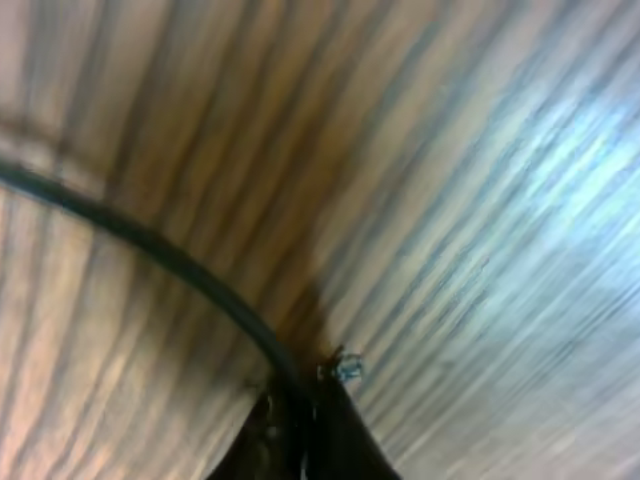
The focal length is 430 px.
Estimate depth: the point at 376,88. Measure in inches. Number only.
2.5
In this picture, how far from the camera is the point at 239,254 in inches? Number only.
3.1
How much distance lies between the point at 376,88 and the point at 144,166, point to point in inches? Number only.
1.6
Is the point at 48,98 more remote from the camera than the point at 563,343? Yes or no?
No.
Which is at a greater distance from the camera, the point at 262,362 or the point at 114,34?
point at 262,362
Range to the point at 144,166 in inches? Number only.
2.8
Measure how far the point at 48,98 and the point at 239,254 are from each other. Measure in inches. Number only.
1.5
